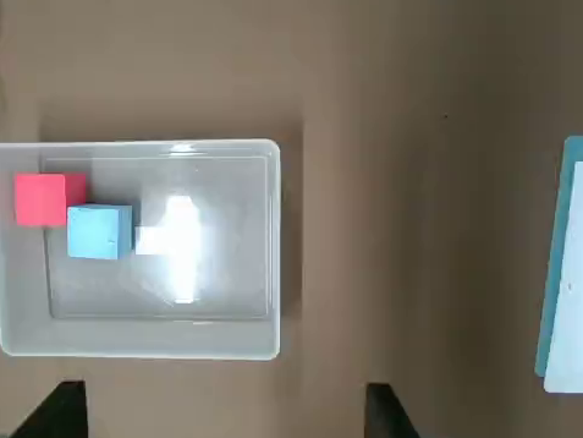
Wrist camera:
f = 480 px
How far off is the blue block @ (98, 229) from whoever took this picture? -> 556 mm
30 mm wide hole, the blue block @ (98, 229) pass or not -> no
